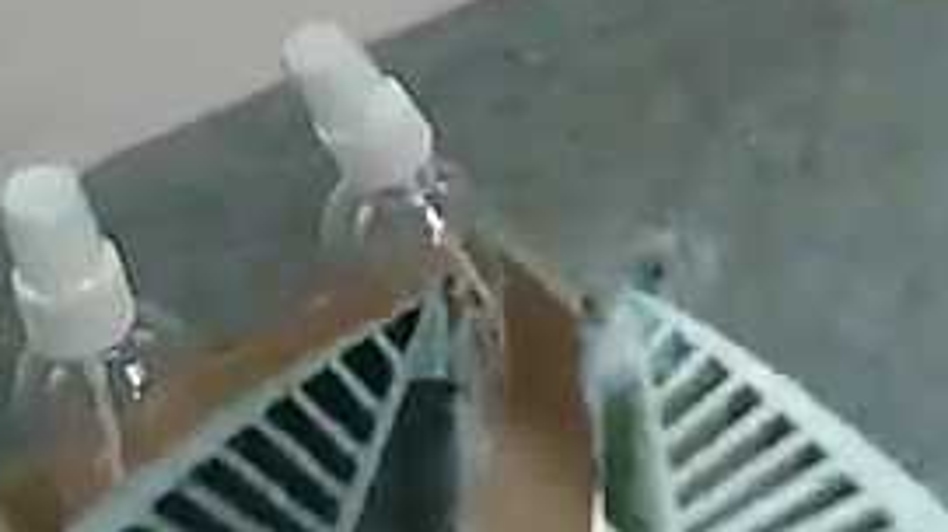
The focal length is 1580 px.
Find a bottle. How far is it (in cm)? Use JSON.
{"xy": [400, 218], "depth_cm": 37.3}
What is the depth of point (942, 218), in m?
0.486
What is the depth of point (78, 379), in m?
0.336
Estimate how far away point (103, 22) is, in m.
0.515
